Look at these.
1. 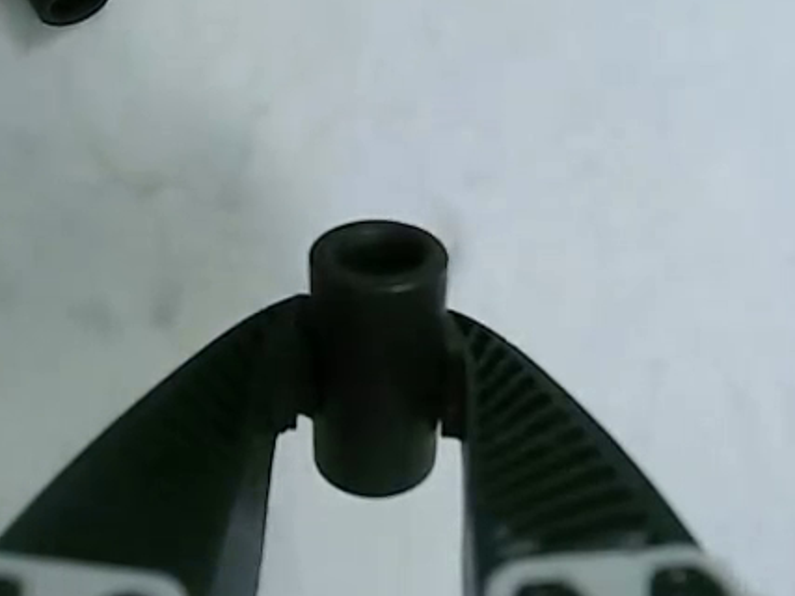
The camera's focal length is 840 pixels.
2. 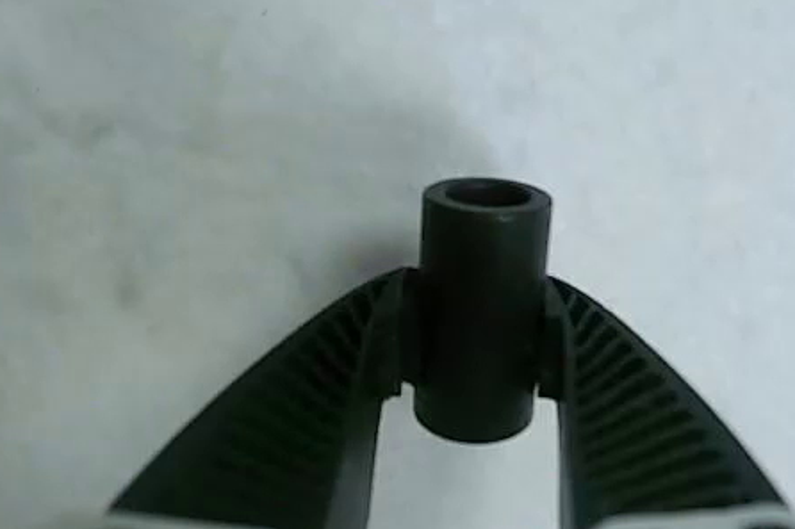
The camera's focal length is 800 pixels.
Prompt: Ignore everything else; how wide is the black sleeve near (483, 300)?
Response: Roughly 1.9 centimetres.

